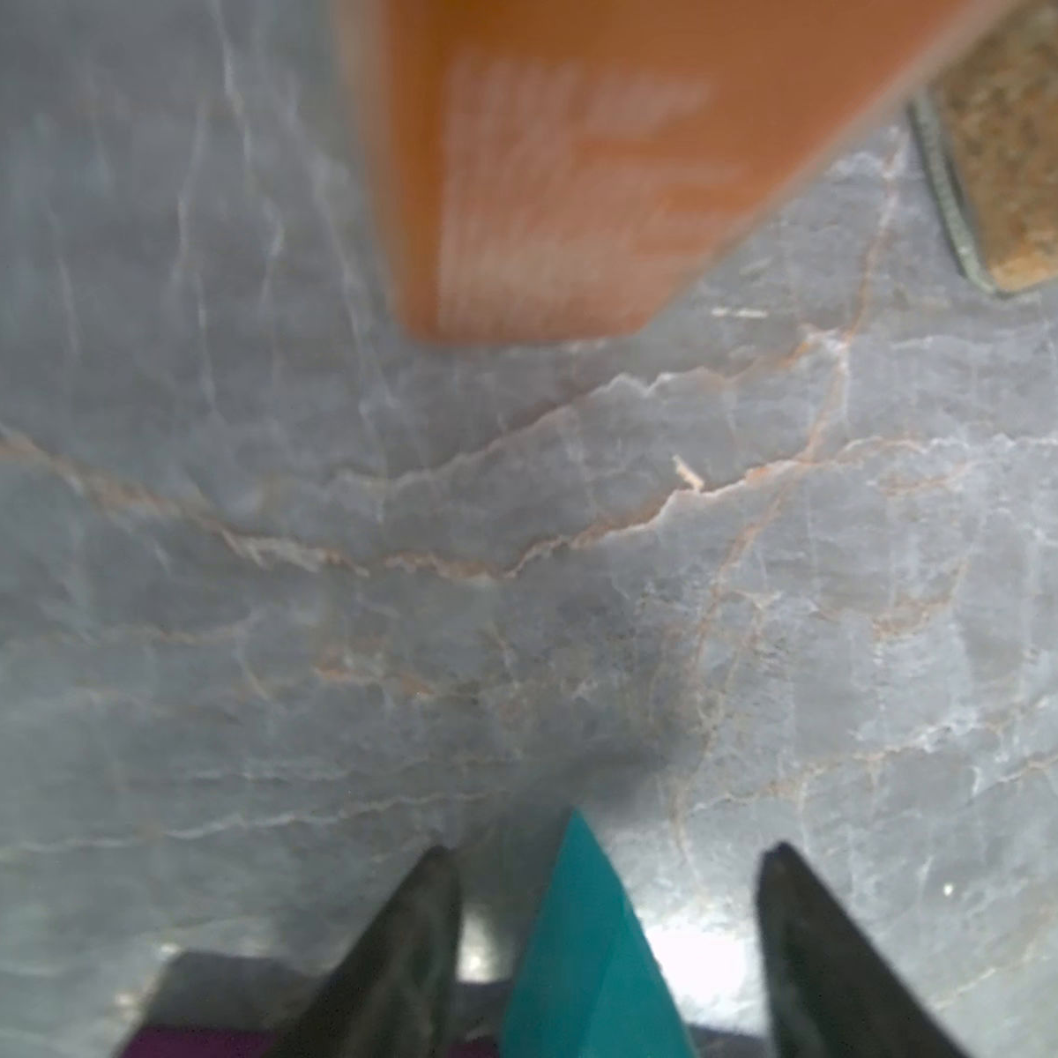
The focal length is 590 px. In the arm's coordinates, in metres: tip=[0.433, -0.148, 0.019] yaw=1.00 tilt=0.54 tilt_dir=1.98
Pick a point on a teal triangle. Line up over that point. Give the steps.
Teal triangle: pixel (591, 1004)
Where the gripper would land: (594, 850)
Error right in the image ≈ -0.007 m
Error up in the image ≈ -0.008 m
Image right, in the arm's axes = (cos(yaw), sin(yaw)) = (cos(1.00), sin(1.00)) = (0.540, 0.841)
Image up, in the arm's axes = (-sin(yaw), cos(yaw)) = (-0.841, 0.540)
Move = error right × image right + error up × image up = -0.007 × (0.540, 0.841) + (-0.008) × (-0.841, 0.540) = (0.003, -0.010) m
Target = tip + move = (0.433, -0.148) + (0.003, -0.010) = (0.436, -0.158) m
Distance to move = √(0.003² + (-0.010)²) = 0.010 m
Lined up before moving (within 0.02 m)? 0.010 < 0.02, so yes
